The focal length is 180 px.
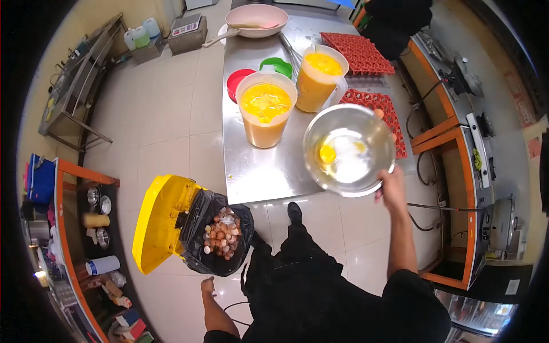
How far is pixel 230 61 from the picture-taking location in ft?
2.030

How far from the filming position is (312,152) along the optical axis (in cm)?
43.2

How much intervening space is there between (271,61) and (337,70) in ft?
0.934

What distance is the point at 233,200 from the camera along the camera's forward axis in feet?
1.692

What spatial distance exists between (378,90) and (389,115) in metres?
0.180

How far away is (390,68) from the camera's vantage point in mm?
655

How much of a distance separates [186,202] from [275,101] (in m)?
0.667

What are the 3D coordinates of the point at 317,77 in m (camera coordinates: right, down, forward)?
(0.080, -0.255, 0.422)

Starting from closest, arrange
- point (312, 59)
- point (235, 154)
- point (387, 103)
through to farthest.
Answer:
point (312, 59)
point (235, 154)
point (387, 103)

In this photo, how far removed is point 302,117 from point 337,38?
0.503m

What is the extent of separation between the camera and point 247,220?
0.808 m

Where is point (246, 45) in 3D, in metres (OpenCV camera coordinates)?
(-0.190, -0.575, 0.638)

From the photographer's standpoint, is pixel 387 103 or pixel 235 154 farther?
pixel 387 103

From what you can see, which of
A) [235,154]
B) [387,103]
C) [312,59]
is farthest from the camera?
[387,103]

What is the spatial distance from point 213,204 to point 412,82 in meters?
3.258

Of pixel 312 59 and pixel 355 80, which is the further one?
pixel 355 80

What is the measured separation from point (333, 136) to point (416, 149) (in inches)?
55.02

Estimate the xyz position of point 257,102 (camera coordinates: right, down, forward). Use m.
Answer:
(-0.072, -0.163, 0.392)

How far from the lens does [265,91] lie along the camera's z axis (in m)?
0.398

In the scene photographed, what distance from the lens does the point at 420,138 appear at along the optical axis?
4.638ft

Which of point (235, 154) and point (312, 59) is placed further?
point (235, 154)

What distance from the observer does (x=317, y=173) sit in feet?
1.415

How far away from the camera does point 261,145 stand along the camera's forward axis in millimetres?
539
